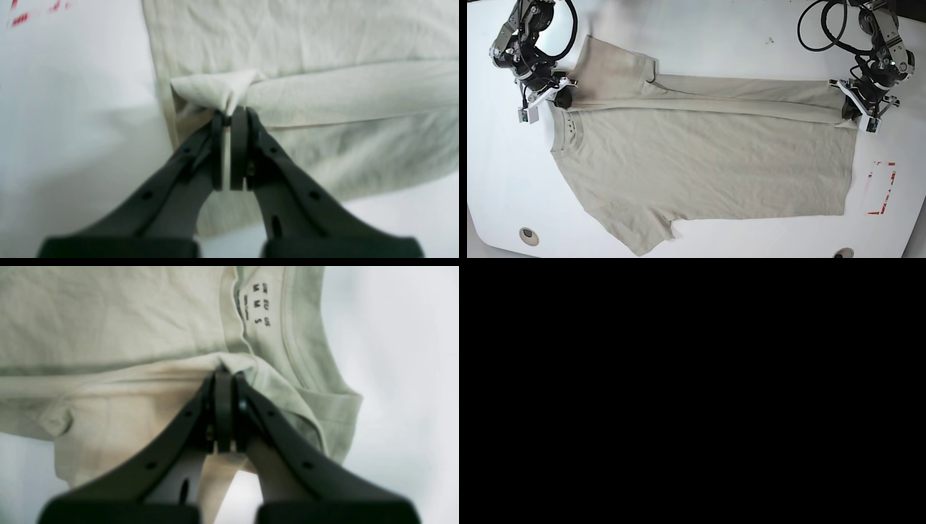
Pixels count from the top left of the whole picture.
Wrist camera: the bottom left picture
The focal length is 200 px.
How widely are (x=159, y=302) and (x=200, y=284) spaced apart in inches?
1.46

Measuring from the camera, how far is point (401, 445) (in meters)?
0.126

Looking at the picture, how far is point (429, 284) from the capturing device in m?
0.125

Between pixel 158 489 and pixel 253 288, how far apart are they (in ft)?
0.466

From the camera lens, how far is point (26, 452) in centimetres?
21.6

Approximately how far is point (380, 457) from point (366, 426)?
0.85 inches

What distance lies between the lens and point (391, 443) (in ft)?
0.416

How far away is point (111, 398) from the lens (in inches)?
5.79

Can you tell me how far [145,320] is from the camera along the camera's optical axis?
163 mm

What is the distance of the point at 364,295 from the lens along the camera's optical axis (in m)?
0.134

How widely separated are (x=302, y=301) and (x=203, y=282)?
0.077 metres

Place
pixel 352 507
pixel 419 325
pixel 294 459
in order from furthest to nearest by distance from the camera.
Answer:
pixel 419 325 > pixel 294 459 > pixel 352 507

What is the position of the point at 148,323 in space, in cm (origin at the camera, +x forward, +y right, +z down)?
(16.2, -6.7, -5.9)

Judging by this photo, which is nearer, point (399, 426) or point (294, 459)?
point (294, 459)

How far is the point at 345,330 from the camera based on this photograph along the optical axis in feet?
0.448

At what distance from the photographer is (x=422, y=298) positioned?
125 millimetres

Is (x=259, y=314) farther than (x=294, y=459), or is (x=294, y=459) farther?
(x=259, y=314)

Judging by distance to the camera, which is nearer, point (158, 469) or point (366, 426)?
point (158, 469)

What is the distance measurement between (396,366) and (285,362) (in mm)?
74

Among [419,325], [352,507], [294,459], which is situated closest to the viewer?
[352,507]

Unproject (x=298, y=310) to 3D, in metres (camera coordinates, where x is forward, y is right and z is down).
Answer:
(0.135, 0.047, -0.059)

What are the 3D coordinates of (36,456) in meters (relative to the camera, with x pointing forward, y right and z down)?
(0.212, -0.212, 0.068)

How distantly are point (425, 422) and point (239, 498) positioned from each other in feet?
0.452
